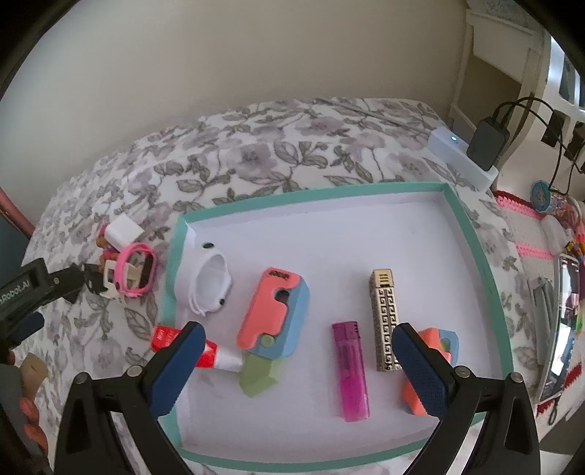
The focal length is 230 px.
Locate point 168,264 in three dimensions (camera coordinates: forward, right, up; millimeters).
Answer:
(184, -119, -7)

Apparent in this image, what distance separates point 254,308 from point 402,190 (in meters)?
0.181

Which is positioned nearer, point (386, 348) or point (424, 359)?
point (424, 359)

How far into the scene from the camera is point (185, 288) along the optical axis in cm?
15.7

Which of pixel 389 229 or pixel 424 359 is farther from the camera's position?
pixel 389 229

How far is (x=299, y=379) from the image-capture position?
157mm

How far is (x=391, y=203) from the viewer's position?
0.724 ft

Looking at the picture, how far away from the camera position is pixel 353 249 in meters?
0.203

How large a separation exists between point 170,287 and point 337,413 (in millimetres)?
176

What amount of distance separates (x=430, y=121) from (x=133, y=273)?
20.58 inches

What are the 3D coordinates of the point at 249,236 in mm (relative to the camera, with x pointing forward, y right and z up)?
(221, -47, 21)

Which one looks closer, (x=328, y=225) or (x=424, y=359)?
(x=424, y=359)

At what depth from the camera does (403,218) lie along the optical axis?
0.212 meters

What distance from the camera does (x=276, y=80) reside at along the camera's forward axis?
358 millimetres

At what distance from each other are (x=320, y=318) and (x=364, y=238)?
86 millimetres

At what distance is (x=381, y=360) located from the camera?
14.4 cm

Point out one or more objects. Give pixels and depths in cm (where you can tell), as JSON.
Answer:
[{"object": "purple lighter", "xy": [350, 371], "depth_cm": 14.7}, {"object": "white ring-shaped case", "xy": [212, 282]}, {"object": "gold patterned lighter", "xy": [385, 321], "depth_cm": 15.0}]

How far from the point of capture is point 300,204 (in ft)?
0.711
